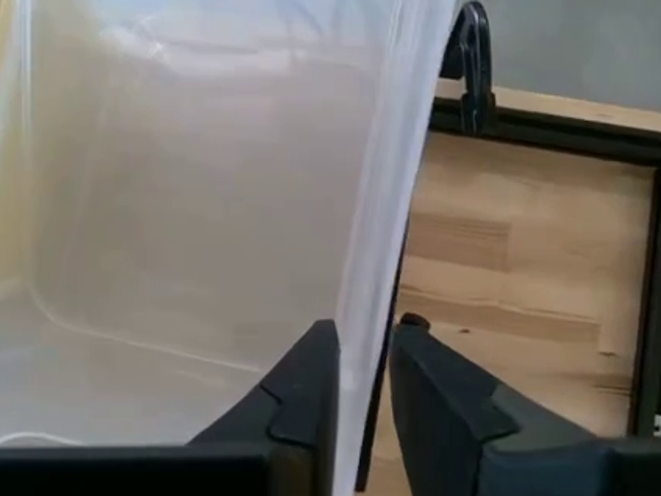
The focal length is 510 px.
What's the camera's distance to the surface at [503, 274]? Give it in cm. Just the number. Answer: 37.9
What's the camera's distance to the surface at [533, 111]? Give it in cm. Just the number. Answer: 37.5
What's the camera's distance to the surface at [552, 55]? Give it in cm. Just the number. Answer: 112.8
